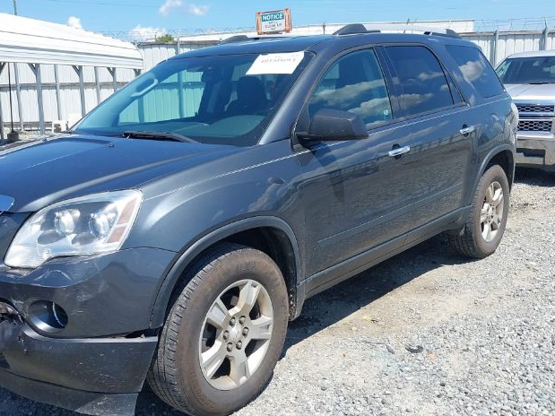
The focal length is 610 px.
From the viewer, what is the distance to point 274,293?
10.6 ft

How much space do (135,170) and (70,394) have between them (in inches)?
41.7

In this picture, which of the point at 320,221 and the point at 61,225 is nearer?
the point at 61,225

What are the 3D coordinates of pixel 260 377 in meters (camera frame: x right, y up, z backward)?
(-0.09, -0.91, -3.25)

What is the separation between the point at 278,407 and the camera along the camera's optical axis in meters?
3.25

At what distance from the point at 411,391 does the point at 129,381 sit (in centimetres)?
161

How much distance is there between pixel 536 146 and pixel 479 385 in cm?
609

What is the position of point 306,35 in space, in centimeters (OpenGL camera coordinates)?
(20, 120, -423)

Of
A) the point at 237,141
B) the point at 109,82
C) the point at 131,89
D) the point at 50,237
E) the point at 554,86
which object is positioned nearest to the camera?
the point at 50,237

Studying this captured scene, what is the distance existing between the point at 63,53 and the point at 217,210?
11.4 m

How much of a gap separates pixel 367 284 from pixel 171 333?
2686mm

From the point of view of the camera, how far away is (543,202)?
314 inches

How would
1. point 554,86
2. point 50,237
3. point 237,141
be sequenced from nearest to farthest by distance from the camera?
1. point 50,237
2. point 237,141
3. point 554,86

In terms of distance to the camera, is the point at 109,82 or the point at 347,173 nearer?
the point at 347,173

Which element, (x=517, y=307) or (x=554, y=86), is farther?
(x=554, y=86)

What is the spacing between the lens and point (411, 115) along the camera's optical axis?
4354 mm

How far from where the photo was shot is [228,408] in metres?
3.07

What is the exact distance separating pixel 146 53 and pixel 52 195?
19.4 m

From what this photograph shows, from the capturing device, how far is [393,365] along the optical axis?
12.2 feet

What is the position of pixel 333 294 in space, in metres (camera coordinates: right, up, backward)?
(0.44, -0.69, -4.91)

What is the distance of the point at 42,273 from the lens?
2504 mm

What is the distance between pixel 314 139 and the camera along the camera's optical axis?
343 centimetres

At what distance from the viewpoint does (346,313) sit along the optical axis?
4527mm
